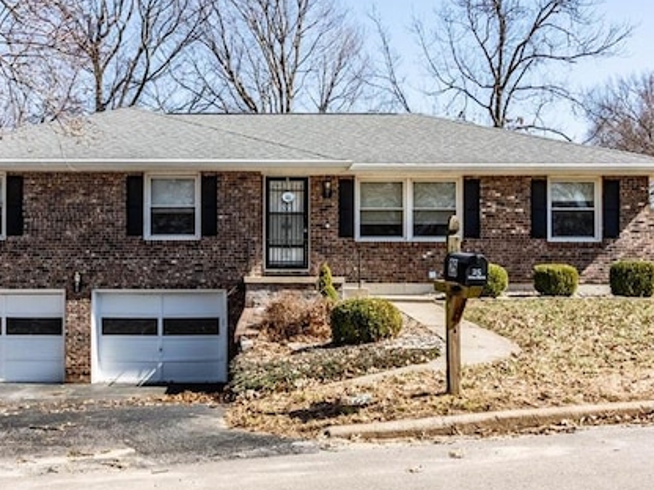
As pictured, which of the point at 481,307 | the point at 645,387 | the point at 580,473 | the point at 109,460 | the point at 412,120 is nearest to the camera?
the point at 580,473

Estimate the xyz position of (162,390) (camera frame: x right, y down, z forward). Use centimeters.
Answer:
(-325, 288, 1425)

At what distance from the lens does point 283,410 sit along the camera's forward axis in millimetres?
8359

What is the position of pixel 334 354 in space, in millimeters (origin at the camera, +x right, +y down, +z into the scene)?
(98, 1635, 10978)

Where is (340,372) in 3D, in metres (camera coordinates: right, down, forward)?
(0.17, 1.74, 9.97)

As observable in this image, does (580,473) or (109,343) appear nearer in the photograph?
(580,473)

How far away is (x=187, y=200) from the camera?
1588 centimetres

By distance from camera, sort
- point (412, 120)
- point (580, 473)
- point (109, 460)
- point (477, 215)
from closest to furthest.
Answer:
point (580, 473) → point (109, 460) → point (477, 215) → point (412, 120)

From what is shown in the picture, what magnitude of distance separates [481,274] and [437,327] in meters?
5.43

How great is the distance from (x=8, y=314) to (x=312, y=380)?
9.01m

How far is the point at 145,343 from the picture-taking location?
1579 cm

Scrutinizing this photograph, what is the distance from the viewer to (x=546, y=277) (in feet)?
54.7

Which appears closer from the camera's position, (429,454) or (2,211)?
(429,454)

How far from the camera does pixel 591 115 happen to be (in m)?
40.9

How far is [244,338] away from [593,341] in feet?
18.1

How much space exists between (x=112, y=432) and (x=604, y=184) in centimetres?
1403

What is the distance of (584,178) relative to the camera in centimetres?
1817

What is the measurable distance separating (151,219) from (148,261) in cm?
94

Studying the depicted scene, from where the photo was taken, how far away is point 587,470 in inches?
221

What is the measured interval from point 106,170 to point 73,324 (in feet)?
11.2

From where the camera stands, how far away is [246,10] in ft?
109

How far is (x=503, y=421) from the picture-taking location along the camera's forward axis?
23.0 feet

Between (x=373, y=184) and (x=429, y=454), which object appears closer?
(x=429, y=454)
